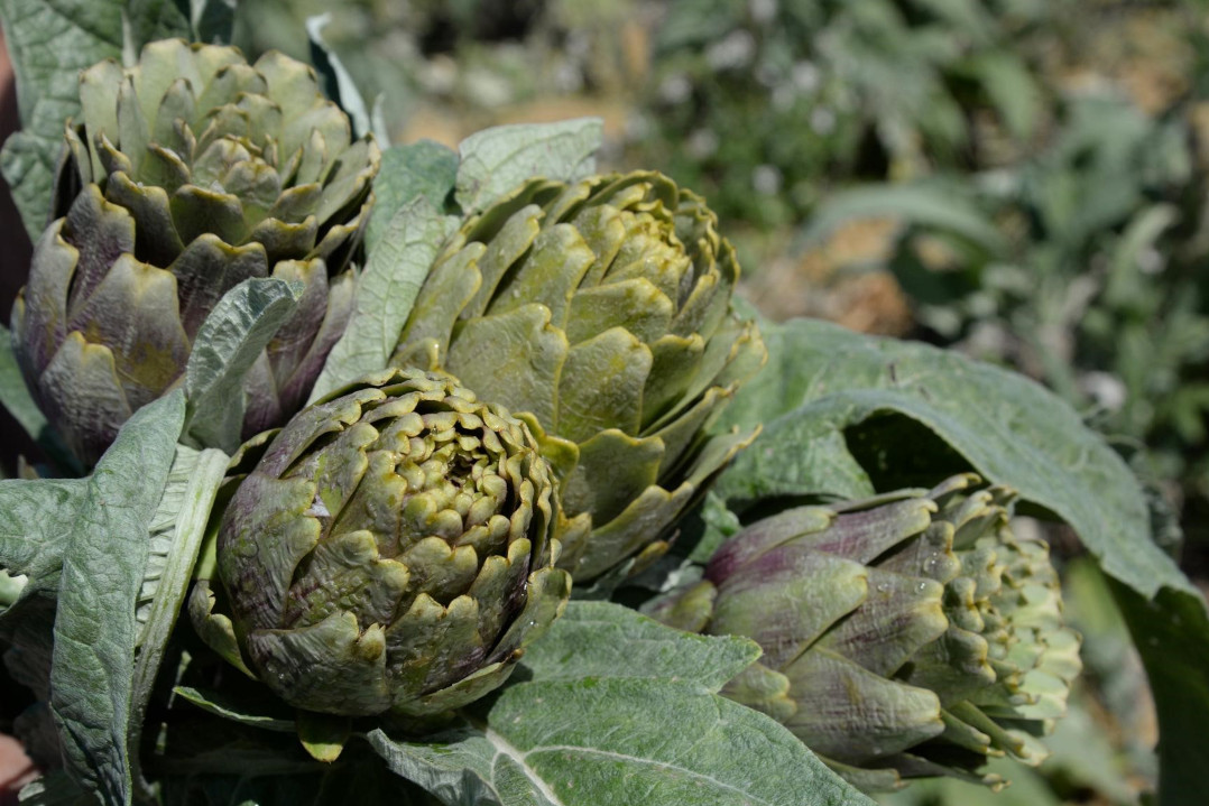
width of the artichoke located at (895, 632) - 73 mm
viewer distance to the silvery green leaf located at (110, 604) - 374 mm
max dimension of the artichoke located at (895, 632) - 107 mm
